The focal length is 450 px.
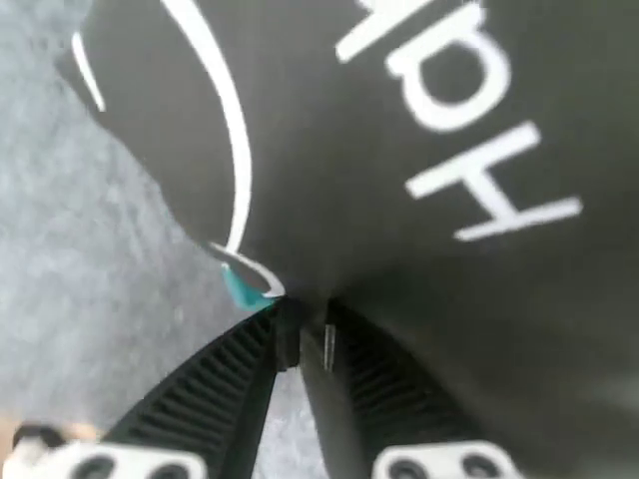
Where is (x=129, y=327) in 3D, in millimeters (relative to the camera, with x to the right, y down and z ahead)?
(-80, 35, 181)

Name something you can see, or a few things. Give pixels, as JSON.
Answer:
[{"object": "black shirt", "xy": [418, 149]}, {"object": "teal shirt", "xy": [241, 287]}]

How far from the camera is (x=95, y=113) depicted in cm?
14.4

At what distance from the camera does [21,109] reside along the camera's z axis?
145mm

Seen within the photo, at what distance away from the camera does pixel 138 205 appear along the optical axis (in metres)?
0.158

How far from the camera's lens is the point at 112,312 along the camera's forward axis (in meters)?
0.178

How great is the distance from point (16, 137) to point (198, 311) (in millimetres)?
86

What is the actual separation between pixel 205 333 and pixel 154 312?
0.021m

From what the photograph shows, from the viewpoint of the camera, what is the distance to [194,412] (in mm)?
87

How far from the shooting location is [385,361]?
0.334 feet

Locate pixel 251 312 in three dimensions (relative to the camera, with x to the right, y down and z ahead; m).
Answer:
(-0.030, 0.028, 0.176)

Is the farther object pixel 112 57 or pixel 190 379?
pixel 112 57

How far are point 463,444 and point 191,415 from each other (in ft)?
0.165

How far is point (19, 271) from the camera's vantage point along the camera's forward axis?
0.172 meters

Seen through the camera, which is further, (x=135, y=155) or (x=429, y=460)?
(x=135, y=155)

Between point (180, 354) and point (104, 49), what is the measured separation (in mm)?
117

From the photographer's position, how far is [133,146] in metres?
0.148

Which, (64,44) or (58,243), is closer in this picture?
(64,44)
